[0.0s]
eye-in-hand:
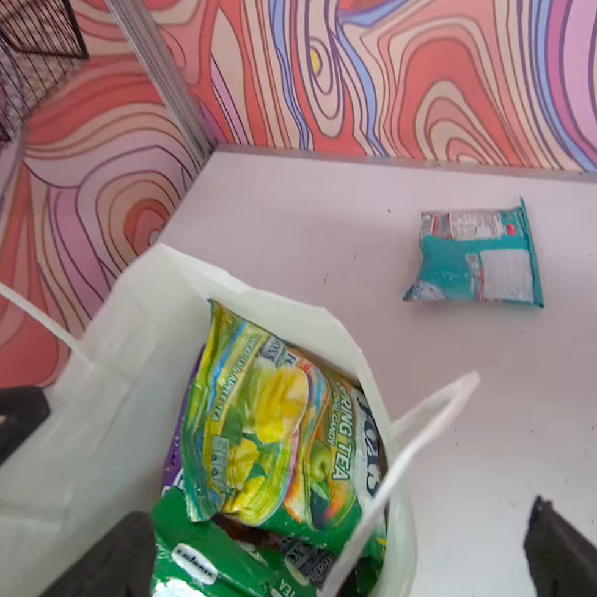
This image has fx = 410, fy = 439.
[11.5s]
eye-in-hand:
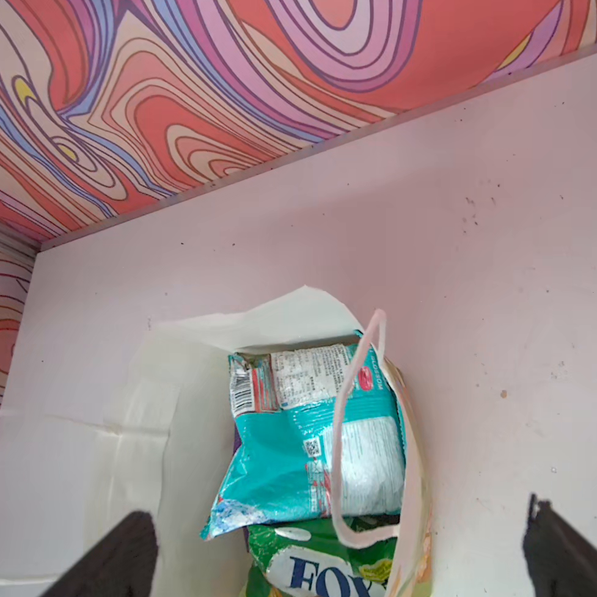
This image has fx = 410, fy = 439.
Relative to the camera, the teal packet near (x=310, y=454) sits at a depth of 295 mm.
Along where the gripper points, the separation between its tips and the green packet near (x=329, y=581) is 94 mm.
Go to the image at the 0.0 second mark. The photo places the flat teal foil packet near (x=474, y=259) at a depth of 466 mm.
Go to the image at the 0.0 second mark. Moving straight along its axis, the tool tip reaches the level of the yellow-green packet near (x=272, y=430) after 123 mm.
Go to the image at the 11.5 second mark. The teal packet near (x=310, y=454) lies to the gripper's left.
